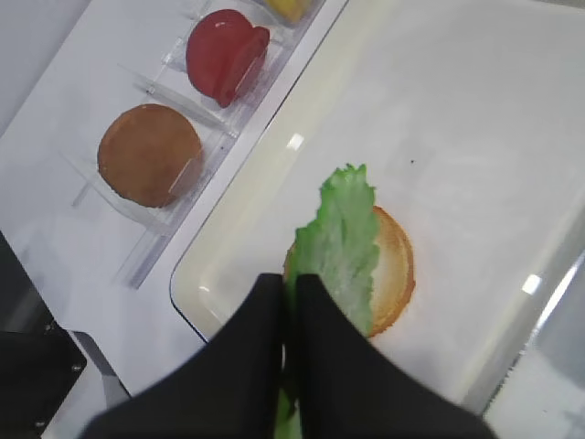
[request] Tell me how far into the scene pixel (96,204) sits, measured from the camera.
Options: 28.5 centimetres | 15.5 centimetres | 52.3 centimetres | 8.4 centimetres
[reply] 52.3 centimetres
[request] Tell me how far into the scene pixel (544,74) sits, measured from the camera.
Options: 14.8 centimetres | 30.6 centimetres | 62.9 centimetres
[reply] 30.6 centimetres
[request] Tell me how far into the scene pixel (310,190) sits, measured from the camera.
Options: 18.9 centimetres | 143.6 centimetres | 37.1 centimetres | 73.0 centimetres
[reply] 37.1 centimetres
